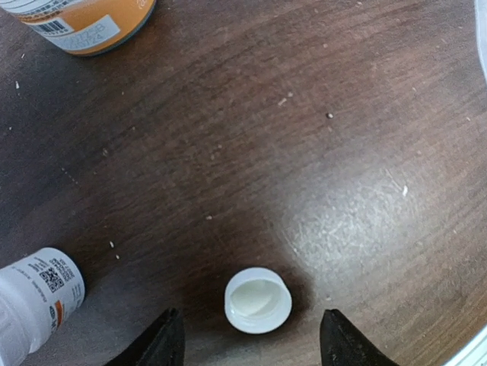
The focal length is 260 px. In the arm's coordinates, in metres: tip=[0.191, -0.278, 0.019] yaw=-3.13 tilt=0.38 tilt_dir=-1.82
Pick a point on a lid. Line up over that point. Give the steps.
Lid: at (257, 296)
Where the gripper would land: (252, 321)
Offset right in the picture ~ 0.002 m
Offset up in the picture ~ 0.009 m
Picture right, in the arm's axes = (cos(yaw), sin(yaw)) = (cos(-3.13), sin(-3.13)) = (-1.000, -0.012)
Picture up, in the arm's axes = (-sin(yaw), cos(yaw)) = (0.012, -1.000)
Move = offset right * picture right + offset up * picture up = 0.002 * (-1.000, -0.012) + 0.009 * (0.012, -1.000) = (-0.002, -0.009) m
Target = tip + move = (0.191, -0.278) + (-0.002, -0.009) = (0.189, -0.287) m
Length of the move = sqrt((-0.002)**2 + (-0.009)**2) = 0.009 m
Lined up before the move (within 0.02 m)? 0.009 < 0.02, so yes
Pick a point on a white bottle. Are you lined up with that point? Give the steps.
White bottle: at (42, 285)
Where the gripper would land: (252, 321)
Offset right in the picture ~ -0.080 m
Offset up in the picture ~ 0.019 m
Picture right, in the arm's axes = (cos(yaw), sin(yaw)) = (cos(-3.13), sin(-3.13)) = (-1.000, -0.012)
Picture up, in the arm's axes = (-sin(yaw), cos(yaw)) = (0.012, -1.000)
Move = offset right * picture right + offset up * picture up = -0.080 * (-1.000, -0.012) + 0.019 * (0.012, -1.000) = (0.080, -0.018) m
Target = tip + move = (0.191, -0.278) + (0.080, -0.018) = (0.271, -0.296) m
Length of the move = sqrt(0.080**2 + (-0.018)**2) = 0.082 m
Lined up (within 0.02 m)? 0.082 >= 0.02, so no
